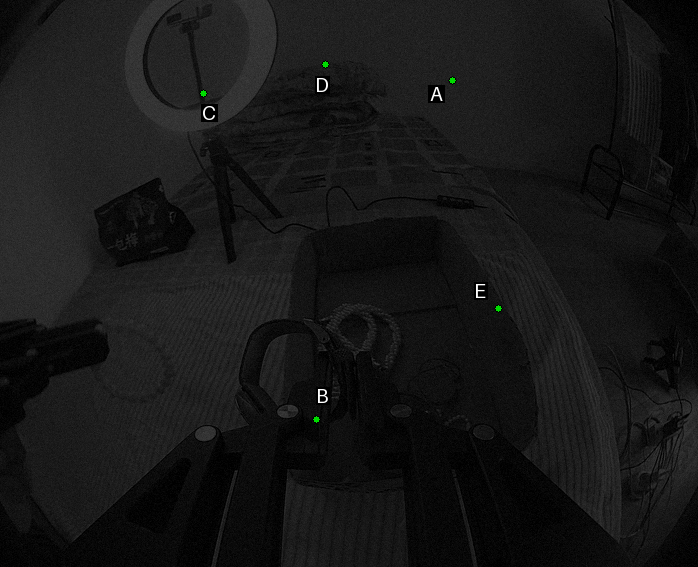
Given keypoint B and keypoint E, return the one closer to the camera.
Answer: Keypoint B
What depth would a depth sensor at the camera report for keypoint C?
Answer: 10.4 inches
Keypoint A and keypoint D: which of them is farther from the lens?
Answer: Keypoint A
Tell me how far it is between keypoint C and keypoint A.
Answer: 55.8 inches
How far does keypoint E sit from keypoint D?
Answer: 42.7 inches
